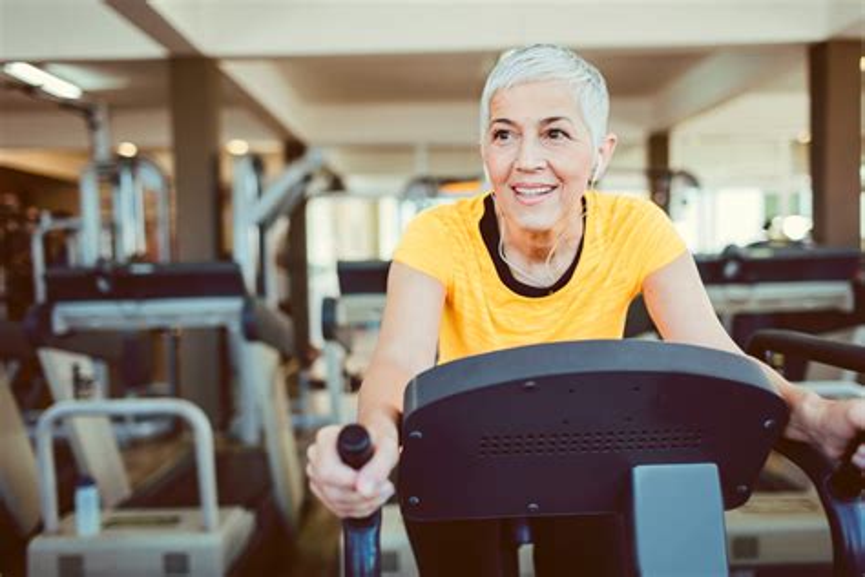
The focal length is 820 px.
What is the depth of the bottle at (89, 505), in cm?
226.4
